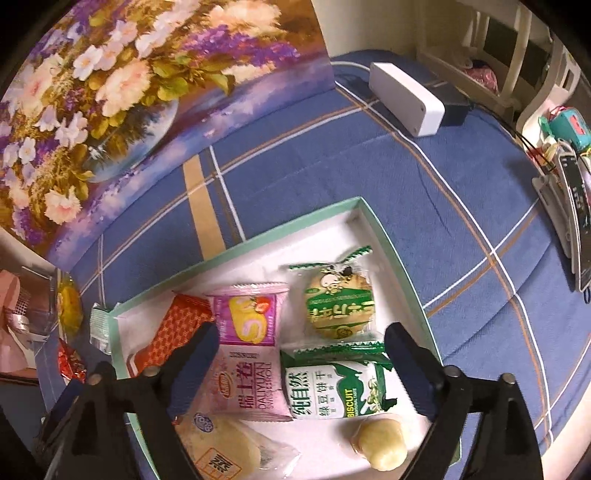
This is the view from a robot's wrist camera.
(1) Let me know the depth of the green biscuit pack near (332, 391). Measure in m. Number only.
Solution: 0.131
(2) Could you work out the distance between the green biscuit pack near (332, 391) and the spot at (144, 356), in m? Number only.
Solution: 0.178
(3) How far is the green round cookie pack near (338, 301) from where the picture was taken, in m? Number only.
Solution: 0.152
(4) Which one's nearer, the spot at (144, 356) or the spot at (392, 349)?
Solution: spot at (392, 349)
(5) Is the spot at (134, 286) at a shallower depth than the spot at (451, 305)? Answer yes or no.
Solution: No.
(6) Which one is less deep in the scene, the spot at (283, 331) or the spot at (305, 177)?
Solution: spot at (283, 331)
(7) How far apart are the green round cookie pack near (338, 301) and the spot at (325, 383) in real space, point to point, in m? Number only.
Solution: 0.057
